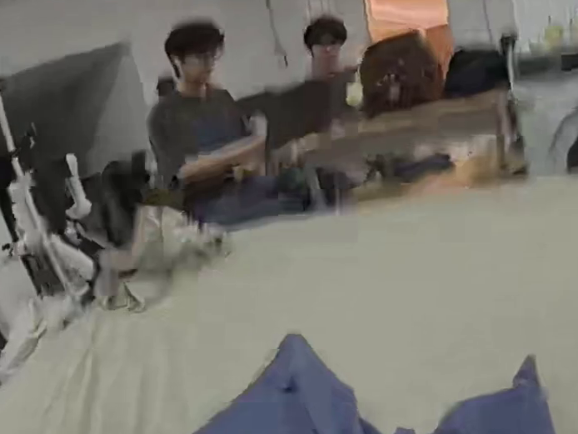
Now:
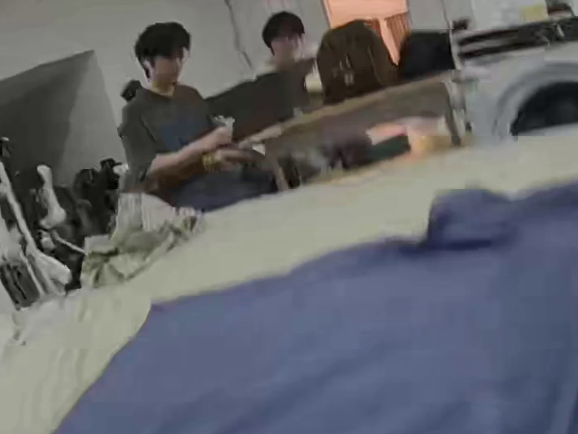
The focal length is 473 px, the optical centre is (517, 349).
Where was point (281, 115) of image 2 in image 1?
[319, 125]
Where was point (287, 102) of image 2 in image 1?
[326, 112]
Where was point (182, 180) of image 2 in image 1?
[210, 190]
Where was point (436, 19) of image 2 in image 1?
[479, 31]
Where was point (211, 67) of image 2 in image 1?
[247, 67]
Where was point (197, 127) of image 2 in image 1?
[229, 130]
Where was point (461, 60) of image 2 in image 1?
[517, 82]
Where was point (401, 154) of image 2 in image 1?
[444, 173]
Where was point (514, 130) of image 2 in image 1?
[570, 158]
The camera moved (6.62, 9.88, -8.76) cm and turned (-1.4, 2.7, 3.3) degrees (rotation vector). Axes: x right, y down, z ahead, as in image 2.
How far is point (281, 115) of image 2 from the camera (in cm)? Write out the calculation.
Same point in image 1: (319, 125)
Lens distortion: too large to triangulate
Estimated depth ≈ 144.2 cm
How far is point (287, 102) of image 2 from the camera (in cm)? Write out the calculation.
Same point in image 1: (326, 112)
Lens distortion: too large to triangulate
Estimated depth ≈ 143.5 cm
